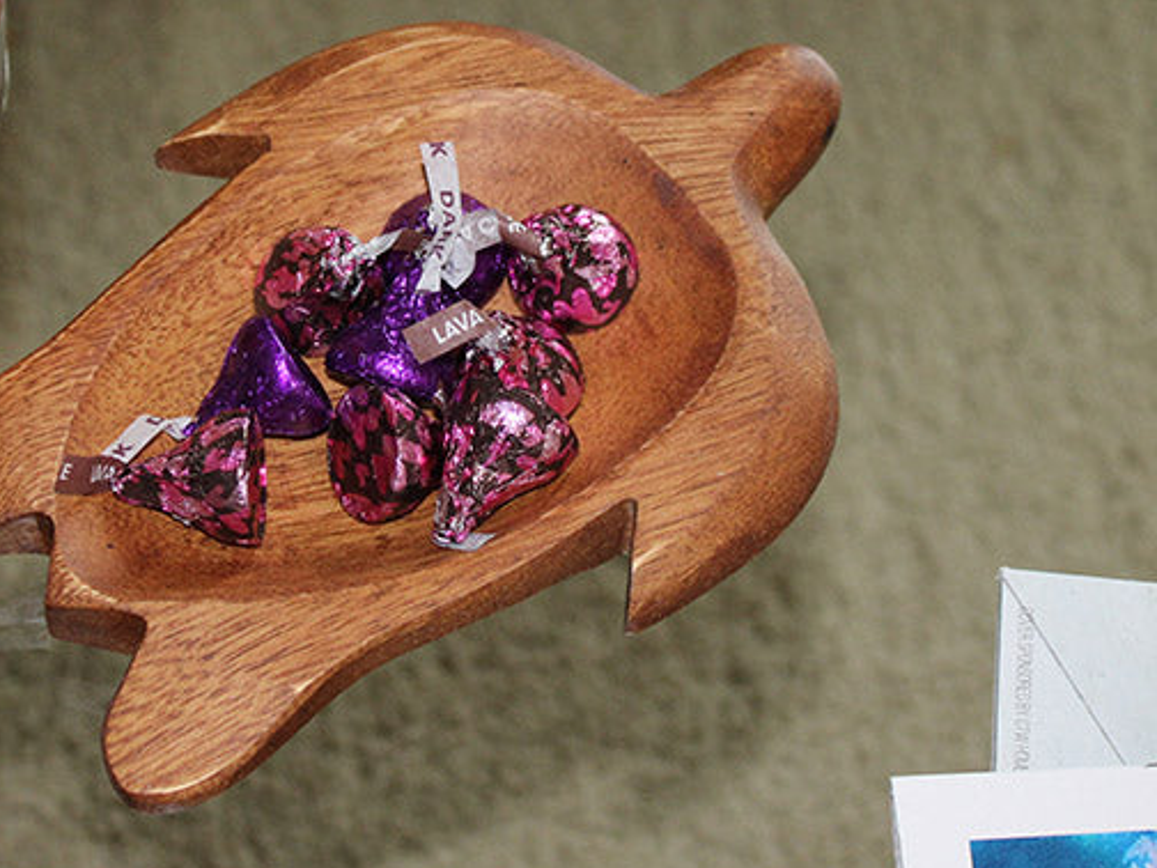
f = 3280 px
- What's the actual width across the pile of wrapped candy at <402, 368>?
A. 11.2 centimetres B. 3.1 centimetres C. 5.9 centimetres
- C.
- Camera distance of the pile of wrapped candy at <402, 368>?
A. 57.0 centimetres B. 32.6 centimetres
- A.
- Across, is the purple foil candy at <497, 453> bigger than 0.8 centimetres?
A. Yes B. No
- A.
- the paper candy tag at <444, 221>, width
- 0.6 centimetres
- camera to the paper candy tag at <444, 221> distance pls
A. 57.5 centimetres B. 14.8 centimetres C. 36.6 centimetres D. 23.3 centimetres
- A.
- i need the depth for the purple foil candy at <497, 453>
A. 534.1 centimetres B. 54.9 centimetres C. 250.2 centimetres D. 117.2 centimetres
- B.
